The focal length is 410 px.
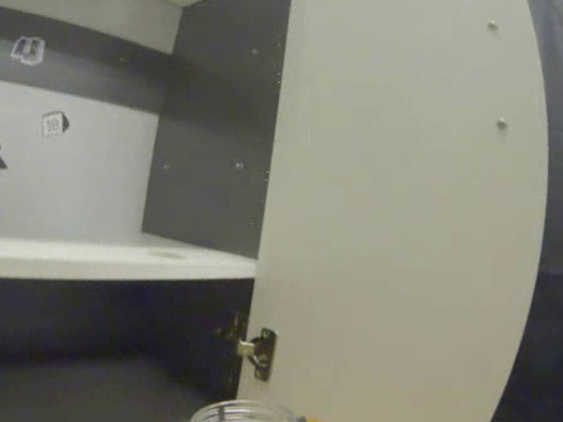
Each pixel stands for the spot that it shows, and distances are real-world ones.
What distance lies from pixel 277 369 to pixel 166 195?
0.306m

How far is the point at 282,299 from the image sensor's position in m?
0.376

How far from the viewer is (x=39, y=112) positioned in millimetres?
452

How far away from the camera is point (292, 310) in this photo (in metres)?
0.364

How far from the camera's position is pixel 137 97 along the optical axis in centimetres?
55.0

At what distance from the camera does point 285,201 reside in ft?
1.282

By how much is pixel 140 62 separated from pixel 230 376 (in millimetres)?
512

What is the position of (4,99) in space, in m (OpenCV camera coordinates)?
(-0.352, -0.171, 0.413)

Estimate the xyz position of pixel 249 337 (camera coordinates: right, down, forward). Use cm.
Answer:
(-3.1, 14.9, 39.8)

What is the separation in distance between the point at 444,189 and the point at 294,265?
15.9 cm

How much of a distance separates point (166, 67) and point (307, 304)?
460 mm

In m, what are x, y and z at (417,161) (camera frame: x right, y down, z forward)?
(0.108, -0.044, 0.302)

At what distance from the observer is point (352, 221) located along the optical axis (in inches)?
13.22

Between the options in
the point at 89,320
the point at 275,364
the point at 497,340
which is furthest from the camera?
the point at 89,320

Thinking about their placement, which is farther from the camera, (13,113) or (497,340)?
(13,113)

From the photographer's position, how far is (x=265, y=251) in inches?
15.75

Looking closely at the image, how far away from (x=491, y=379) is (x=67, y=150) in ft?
1.835

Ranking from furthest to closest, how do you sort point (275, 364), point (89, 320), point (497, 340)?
point (89, 320), point (275, 364), point (497, 340)

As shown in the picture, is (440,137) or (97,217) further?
(97,217)

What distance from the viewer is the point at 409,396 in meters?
0.275

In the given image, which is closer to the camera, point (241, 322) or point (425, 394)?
point (425, 394)

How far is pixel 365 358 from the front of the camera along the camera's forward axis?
306 mm

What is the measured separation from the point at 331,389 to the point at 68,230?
1.339 feet
